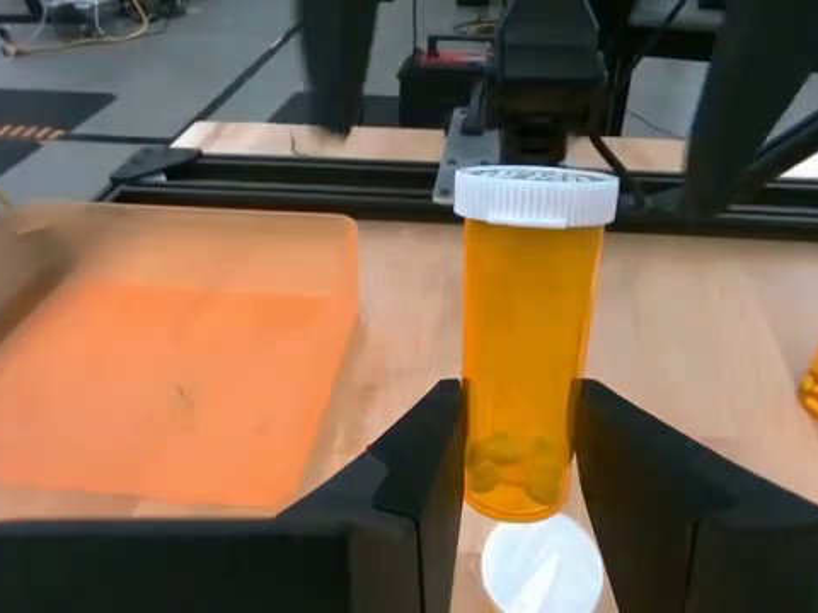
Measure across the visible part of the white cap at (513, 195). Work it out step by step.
Real size ≈ 2.4 cm
Edges: (456, 192), (616, 201)
Size in the image = sqrt((616 - 456)^2 + (201 - 192)^2) = 160 px
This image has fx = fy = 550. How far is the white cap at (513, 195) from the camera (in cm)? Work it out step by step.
Depth = focal length * real size / size in the image = 550 * 2.4 / 160 = 8.2 cm
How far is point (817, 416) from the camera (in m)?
0.328
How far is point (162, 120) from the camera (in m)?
2.518
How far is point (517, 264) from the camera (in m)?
0.085
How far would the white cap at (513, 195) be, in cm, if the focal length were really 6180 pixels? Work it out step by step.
Depth = focal length * real size / size in the image = 6180 * 2.4 / 160 = 92.7 cm
